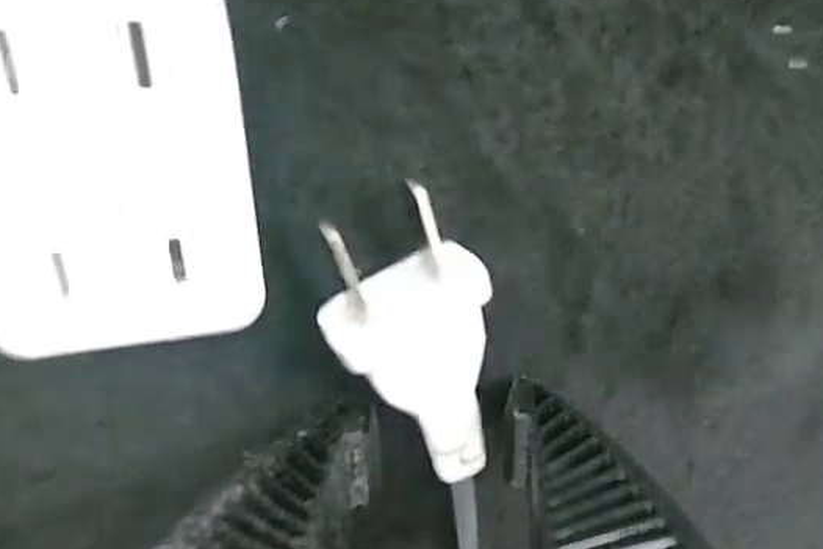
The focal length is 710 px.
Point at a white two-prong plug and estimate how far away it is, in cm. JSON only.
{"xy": [404, 327], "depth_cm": 10.7}
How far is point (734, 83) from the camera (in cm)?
11.6
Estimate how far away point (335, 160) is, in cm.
10.0
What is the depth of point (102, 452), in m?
0.107
